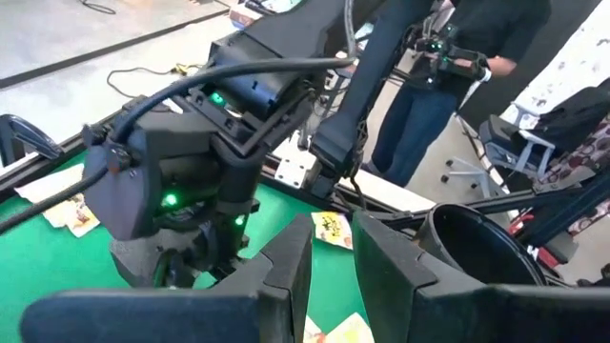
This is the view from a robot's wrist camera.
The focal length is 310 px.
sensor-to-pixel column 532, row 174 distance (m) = 2.32
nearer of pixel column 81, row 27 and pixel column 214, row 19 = pixel column 81, row 27
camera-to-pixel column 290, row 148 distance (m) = 0.64
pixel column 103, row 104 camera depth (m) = 1.93
